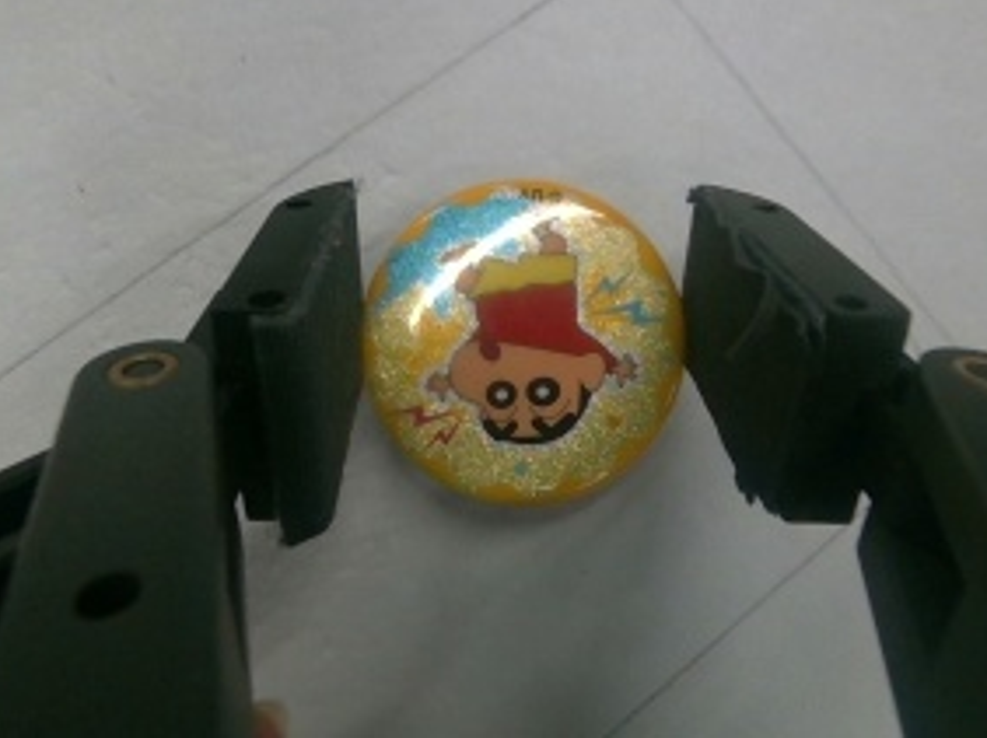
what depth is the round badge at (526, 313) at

9.3 centimeters.

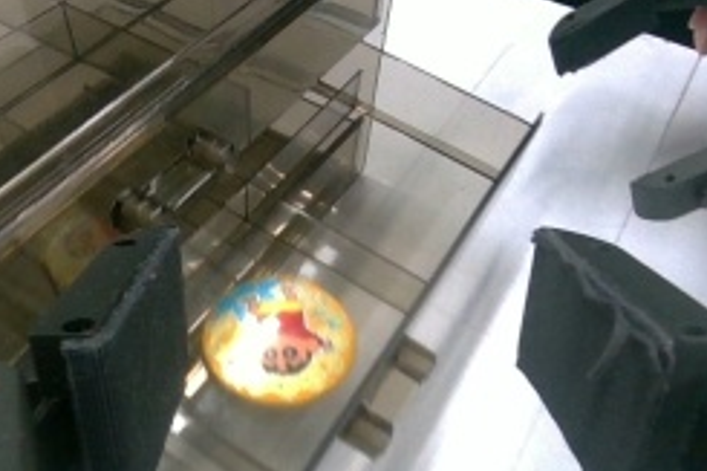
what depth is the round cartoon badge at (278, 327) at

18.0 centimeters.

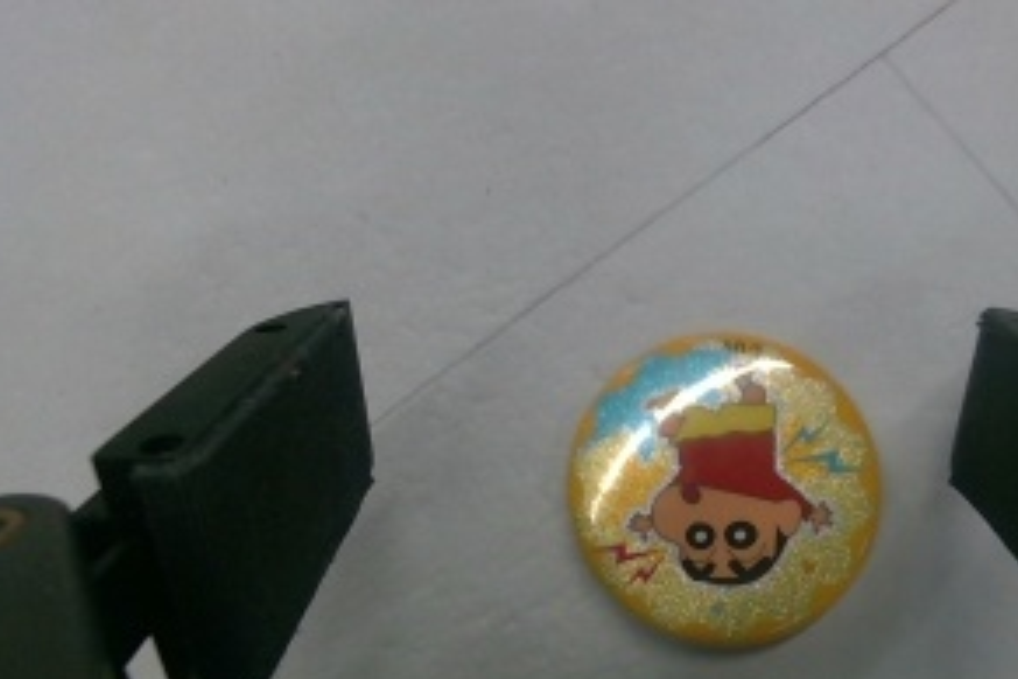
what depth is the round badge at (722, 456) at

10.5 centimeters.

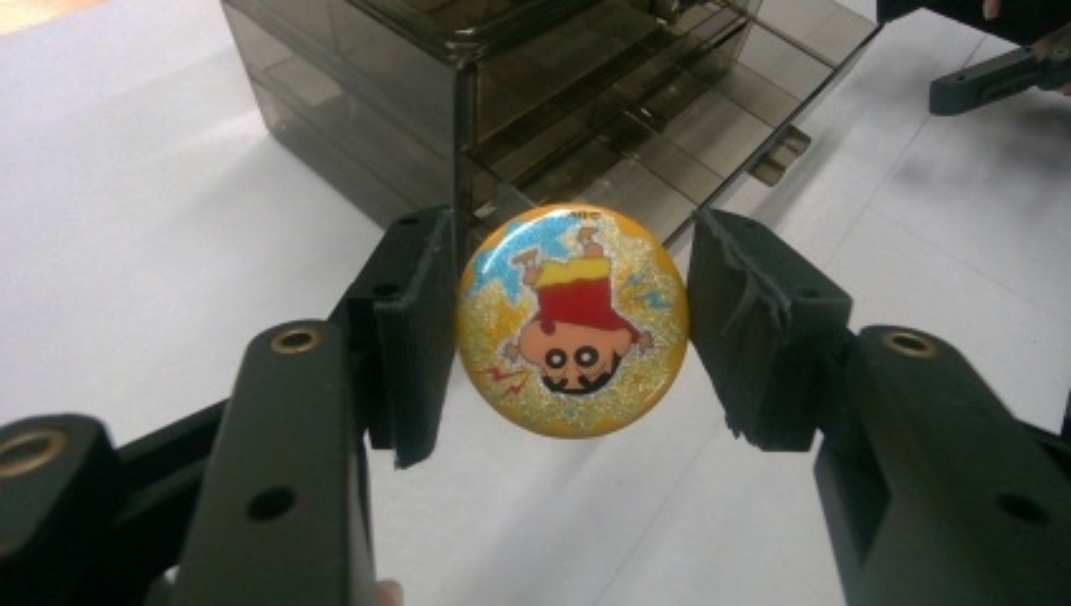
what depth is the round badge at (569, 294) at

9.4 centimeters.

